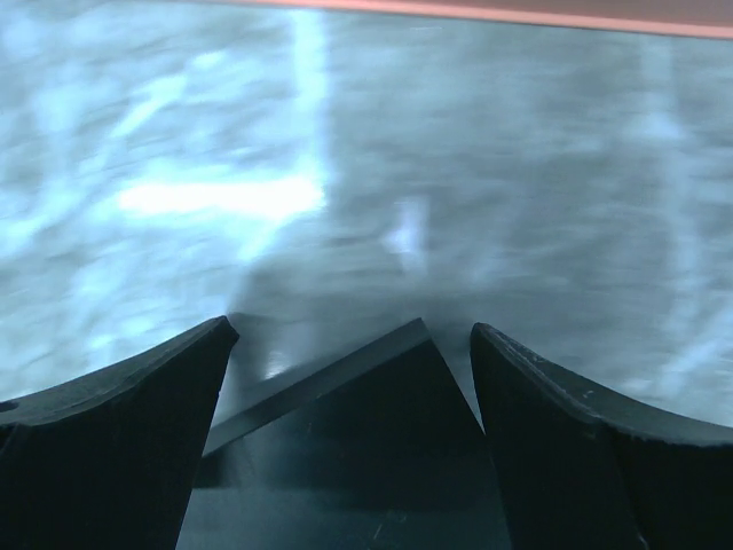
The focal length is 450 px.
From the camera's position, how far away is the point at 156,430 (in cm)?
10.0

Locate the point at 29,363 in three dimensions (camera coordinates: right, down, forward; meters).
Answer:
(-0.118, 0.030, 0.156)

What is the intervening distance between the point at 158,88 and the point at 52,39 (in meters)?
0.036

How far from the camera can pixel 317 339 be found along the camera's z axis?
0.154 metres

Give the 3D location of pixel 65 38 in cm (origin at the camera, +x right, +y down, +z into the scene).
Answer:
(-9.5, -7.6, 14.0)

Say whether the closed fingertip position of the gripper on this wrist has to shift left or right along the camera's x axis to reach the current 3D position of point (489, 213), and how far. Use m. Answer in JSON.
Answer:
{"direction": "right", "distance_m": 0.047}

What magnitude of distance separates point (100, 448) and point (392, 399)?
0.088 m

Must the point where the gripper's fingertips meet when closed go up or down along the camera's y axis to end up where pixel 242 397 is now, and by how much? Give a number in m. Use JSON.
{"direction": "down", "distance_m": 0.024}

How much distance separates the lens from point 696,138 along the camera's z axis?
0.469 feet

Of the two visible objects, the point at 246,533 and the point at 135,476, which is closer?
the point at 135,476

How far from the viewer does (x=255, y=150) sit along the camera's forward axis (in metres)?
0.145

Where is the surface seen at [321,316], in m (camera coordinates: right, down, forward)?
(-0.015, 0.013, 0.153)

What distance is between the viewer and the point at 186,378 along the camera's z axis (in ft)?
0.381

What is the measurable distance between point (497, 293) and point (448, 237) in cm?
2.5

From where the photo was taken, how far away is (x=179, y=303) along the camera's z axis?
0.500 feet

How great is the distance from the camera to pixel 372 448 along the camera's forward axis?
14.8cm

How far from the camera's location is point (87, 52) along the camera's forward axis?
0.141 m

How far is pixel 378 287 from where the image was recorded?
5.94 inches

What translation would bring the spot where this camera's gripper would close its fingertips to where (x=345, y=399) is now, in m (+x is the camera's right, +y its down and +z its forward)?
(-0.001, 0.022, -0.002)

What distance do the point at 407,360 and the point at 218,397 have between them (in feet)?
0.203

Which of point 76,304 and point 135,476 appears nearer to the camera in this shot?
point 135,476

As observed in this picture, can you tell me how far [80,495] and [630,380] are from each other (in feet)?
0.531

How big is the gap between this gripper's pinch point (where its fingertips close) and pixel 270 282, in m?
0.030

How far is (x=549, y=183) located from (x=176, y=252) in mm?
125

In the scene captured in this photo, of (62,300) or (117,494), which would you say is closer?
(117,494)
